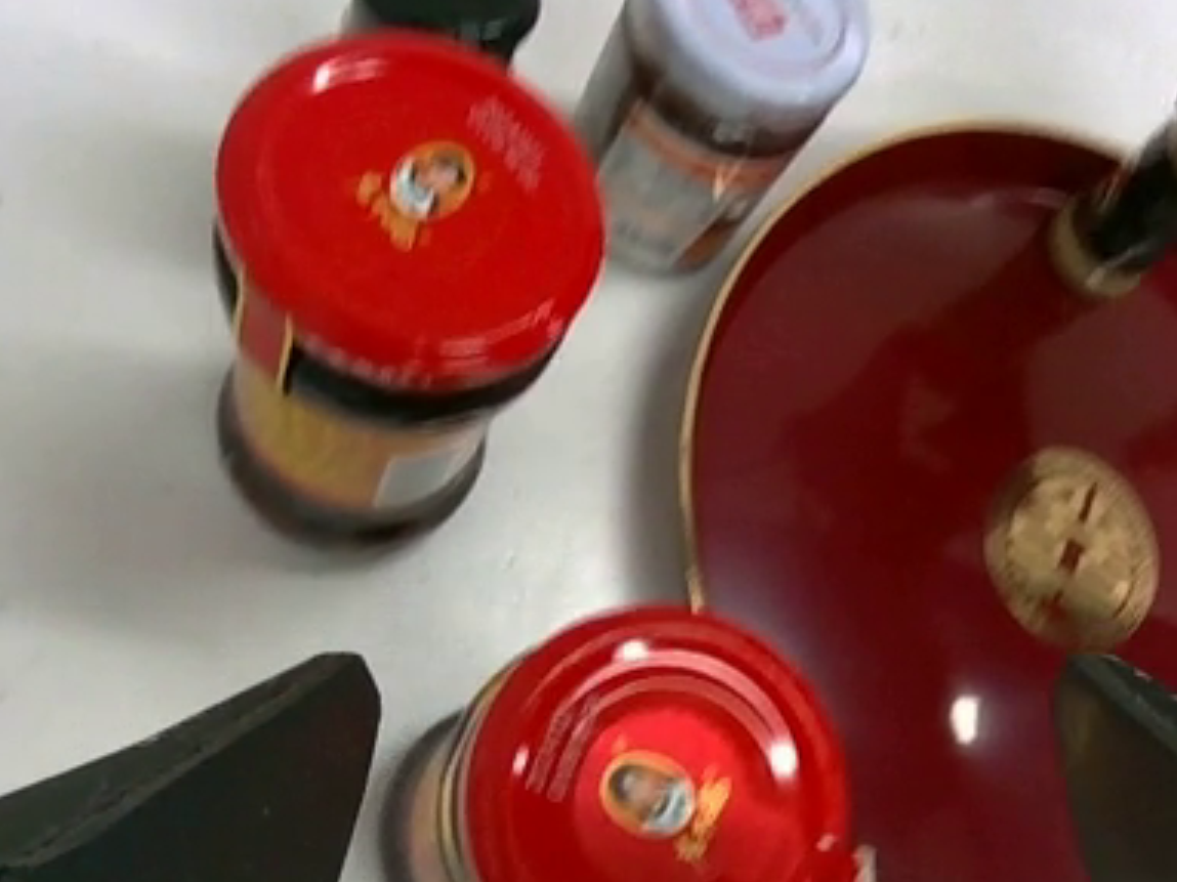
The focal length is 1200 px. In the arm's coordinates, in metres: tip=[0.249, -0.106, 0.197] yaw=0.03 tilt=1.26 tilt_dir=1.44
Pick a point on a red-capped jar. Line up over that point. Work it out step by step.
Red-capped jar: at (625, 831)
Spot straight below the gripper: (589, 745)
Error right in the image ≈ 0.007 m
Error up in the image ≈ -0.013 m
Image right, in the arm's axes = (cos(yaw), sin(yaw)) = (cos(0.03), sin(0.03)) = (1.000, 0.030)
Image up, in the arm's axes = (-sin(yaw), cos(yaw)) = (-0.030, 1.000)
Move = error right × image right + error up × image up = 0.007 × (1.000, 0.030) + (-0.013) × (-0.030, 1.000) = (0.007, -0.013) m
Goal = tip + move = (0.249, -0.106) + (0.007, -0.013) = (0.256, -0.119) m
Length of the move = √(0.007² + (-0.013)²) = 0.015 m
Already lined up (within 0.02 m)? 0.015 < 0.02, so yes
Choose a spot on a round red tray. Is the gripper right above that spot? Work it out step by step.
Round red tray: at (960, 471)
Spot straight below the gripper: (589, 745)
Error right in the image ≈ 0.164 m
Error up in the image ≈ 0.124 m
Image right, in the arm's axes = (cos(yaw), sin(yaw)) = (cos(0.03), sin(0.03)) = (1.000, 0.030)
Image up, in the arm's axes = (-sin(yaw), cos(yaw)) = (-0.030, 1.000)
Move = error right × image right + error up × image up = 0.164 × (1.000, 0.030) + 0.124 × (-0.030, 1.000) = (0.160, 0.129) m
Goal = tip + move = (0.249, -0.106) + (0.160, 0.129) = (0.409, 0.023) m
Length of the move = √(0.160² + 0.129²) = 0.206 m
Lined up (within 0.02 m)? 0.206 ≥ 0.02, so no
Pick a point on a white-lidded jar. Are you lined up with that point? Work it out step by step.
White-lidded jar: at (742, 38)
Spot straight below the gripper: (589, 745)
Error right in the image ≈ 0.042 m
Error up in the image ≈ 0.183 m
Image right, in the arm's axes = (cos(yaw), sin(yaw)) = (cos(0.03), sin(0.03)) = (1.000, 0.030)
Image up, in the arm's axes = (-sin(yaw), cos(yaw)) = (-0.030, 1.000)
Move = error right × image right + error up × image up = 0.042 × (1.000, 0.030) + 0.183 × (-0.030, 1.000) = (0.037, 0.184) m
Goal = tip + move = (0.249, -0.106) + (0.037, 0.184) = (0.286, 0.078) m
Length of the move = √(0.037² + 0.184²) = 0.188 m
Lined up (within 0.02 m)? 0.188 ≥ 0.02, so no
